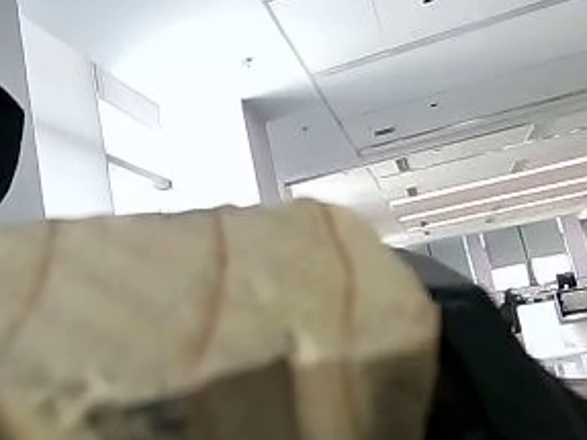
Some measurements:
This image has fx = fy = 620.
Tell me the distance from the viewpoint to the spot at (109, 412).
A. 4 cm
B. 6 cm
B.
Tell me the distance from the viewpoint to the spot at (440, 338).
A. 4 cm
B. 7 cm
B.
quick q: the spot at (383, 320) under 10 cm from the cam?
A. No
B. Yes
B.
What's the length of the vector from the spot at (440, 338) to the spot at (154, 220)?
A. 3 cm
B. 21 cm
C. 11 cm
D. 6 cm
A.
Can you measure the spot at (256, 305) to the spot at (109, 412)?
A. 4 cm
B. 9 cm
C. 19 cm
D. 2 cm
D.
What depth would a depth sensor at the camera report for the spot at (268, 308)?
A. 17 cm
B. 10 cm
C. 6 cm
C.
